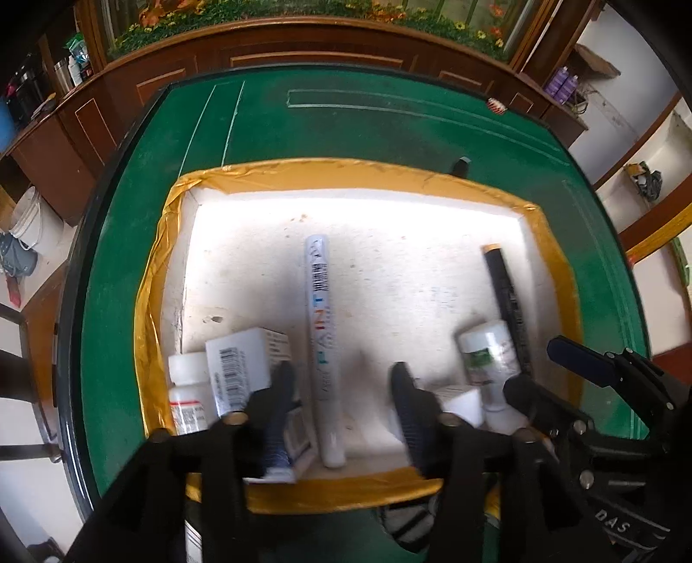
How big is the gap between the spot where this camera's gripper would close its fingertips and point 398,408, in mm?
43

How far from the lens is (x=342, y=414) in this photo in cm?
15.0

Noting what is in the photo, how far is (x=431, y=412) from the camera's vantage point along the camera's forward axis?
8.1 cm

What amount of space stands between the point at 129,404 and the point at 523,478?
0.219m

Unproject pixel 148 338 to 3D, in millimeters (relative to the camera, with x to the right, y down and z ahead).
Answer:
(-104, 22, 114)

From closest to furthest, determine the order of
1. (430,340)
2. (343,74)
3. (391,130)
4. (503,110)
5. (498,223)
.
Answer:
(430,340), (498,223), (391,130), (343,74), (503,110)

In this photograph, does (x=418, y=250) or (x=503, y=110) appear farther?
(x=503, y=110)

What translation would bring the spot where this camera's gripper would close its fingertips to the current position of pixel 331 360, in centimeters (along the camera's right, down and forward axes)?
(-0.6, 0.1, 1.7)

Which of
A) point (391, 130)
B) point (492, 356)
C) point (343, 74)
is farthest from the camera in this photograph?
point (343, 74)

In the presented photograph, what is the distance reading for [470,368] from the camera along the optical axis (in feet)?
0.509

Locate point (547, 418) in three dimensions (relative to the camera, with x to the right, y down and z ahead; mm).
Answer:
(96, 56, 87)

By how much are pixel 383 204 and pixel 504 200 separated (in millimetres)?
104

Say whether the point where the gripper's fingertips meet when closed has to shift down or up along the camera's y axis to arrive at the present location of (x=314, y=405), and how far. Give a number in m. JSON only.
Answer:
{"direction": "down", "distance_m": 0.028}

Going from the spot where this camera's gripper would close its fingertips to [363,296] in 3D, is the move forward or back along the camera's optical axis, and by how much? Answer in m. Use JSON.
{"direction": "forward", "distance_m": 0.043}

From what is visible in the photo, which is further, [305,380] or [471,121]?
[471,121]

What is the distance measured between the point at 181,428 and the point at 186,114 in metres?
0.346

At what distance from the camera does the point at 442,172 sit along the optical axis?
0.802 feet

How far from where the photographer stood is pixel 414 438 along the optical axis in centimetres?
7.9

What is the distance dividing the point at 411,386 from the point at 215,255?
0.146 meters

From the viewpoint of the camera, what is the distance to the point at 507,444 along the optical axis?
63 millimetres

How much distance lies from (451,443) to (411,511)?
105 mm

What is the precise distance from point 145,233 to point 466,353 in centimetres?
26.6

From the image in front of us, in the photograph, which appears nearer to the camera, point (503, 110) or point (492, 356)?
point (492, 356)

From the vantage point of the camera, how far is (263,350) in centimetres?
12.3

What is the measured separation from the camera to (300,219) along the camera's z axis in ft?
0.589

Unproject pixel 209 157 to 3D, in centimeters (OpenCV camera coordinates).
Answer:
(-13.0, -13.7, 21.0)

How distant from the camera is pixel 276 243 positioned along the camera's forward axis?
0.173 meters
